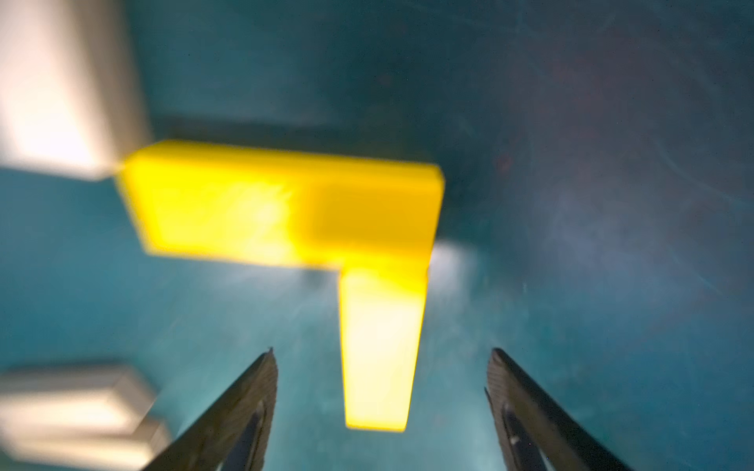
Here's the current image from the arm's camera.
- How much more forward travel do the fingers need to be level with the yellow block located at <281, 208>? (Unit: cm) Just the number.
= 1.1
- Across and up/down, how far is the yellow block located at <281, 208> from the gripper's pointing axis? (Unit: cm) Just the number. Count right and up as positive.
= (-2.9, 5.7)
